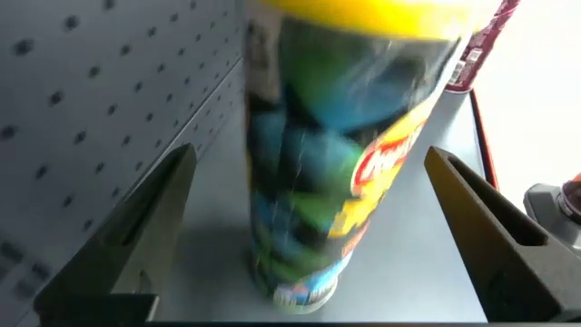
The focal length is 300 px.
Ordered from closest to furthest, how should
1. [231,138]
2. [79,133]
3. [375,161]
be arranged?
[375,161] → [79,133] → [231,138]

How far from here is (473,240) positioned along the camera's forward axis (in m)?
0.09

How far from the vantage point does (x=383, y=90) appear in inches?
3.16

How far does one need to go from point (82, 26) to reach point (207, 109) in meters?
0.16

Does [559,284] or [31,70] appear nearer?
[559,284]

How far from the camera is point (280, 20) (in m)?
0.07

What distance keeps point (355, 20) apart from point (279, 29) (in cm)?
2.0

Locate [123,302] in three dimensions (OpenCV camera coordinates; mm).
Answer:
(-35, 28, 63)

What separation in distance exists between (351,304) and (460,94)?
335 millimetres

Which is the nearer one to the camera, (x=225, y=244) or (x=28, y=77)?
(x=28, y=77)

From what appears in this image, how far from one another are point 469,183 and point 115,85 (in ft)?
0.64

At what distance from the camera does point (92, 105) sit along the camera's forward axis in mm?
171

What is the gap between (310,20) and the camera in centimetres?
7.1

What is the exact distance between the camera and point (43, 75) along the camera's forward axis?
141mm

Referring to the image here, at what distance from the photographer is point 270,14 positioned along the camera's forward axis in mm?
76

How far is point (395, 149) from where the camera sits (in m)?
0.10

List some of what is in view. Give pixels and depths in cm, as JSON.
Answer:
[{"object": "can", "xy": [317, 173], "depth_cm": 10.4}]

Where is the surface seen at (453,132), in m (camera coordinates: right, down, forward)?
(0.196, -0.045, 0.355)
